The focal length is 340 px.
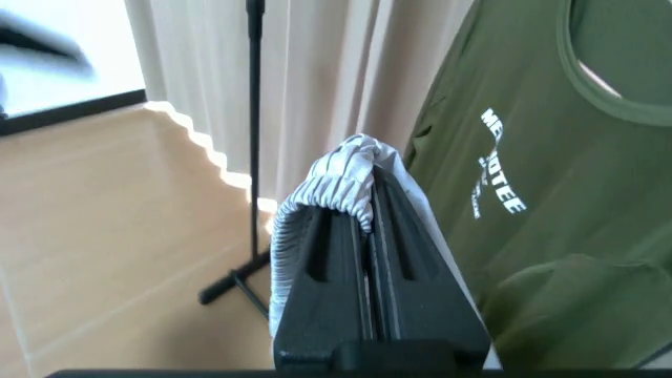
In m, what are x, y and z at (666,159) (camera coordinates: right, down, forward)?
(0.214, -0.020, 0.216)

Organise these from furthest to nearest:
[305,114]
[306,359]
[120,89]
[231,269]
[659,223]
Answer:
[120,89]
[231,269]
[305,114]
[659,223]
[306,359]

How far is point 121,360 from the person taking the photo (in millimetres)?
849

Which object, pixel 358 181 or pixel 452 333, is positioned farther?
pixel 358 181

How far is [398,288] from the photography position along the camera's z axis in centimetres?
8.2

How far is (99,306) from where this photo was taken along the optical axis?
3.109 feet

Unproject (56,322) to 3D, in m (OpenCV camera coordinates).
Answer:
(-0.746, 0.359, 0.905)

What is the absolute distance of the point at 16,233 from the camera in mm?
1103

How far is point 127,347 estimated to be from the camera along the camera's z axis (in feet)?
2.873

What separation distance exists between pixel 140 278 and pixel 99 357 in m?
0.230

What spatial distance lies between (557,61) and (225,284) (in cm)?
97.6

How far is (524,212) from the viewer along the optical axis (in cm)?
33.4

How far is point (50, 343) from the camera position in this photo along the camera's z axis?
0.867m

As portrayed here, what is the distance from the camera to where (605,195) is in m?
0.254

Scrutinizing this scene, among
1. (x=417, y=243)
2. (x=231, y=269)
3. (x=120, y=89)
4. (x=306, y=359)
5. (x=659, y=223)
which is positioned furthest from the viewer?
(x=120, y=89)

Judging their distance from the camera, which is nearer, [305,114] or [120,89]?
[305,114]

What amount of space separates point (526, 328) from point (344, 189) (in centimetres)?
28.1

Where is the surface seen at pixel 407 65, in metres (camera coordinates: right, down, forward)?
(0.141, -0.234, 0.641)

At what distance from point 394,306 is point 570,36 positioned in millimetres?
346

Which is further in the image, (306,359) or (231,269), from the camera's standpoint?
(231,269)

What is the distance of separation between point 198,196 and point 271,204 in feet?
0.961

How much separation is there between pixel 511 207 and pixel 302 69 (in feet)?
1.651

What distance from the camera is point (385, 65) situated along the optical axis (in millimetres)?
634
